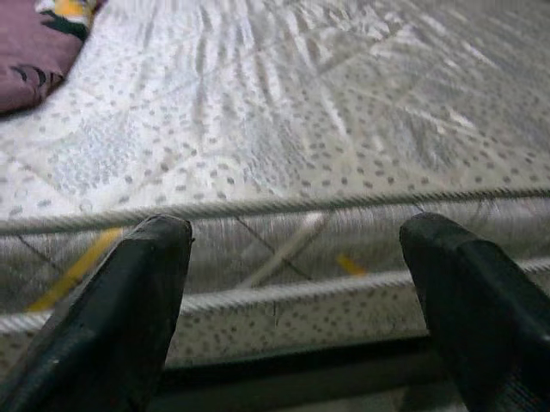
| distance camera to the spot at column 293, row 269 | 276 millimeters |
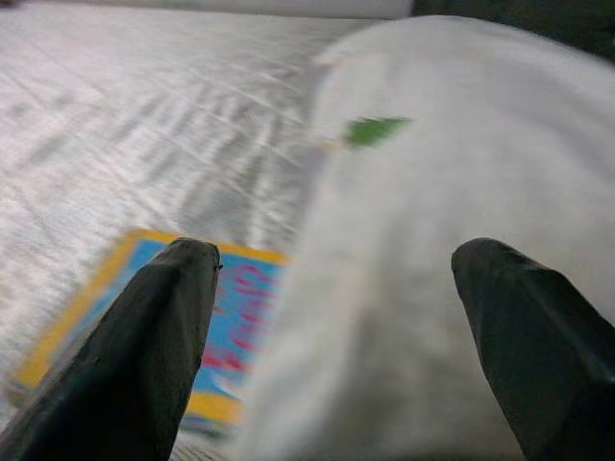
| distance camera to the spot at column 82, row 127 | 562 millimeters |
